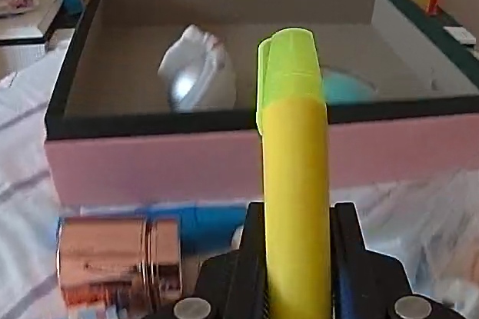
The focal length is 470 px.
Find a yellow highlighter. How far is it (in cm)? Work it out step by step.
Pixel: (296, 205)
Opposite edges: (264, 231), (329, 227)
Size in the image = √((329 − 264)² + (231 − 227)²) = 65 px
Actual size ≈ 1.3 cm
Distance from the camera = focal length × actual size / size in the image = 470 × 1.3 / 65 = 9.4 cm
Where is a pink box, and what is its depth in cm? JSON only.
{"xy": [191, 169], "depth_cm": 24.5}
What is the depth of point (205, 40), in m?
0.311
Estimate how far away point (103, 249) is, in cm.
17.3
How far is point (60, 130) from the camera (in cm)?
21.8
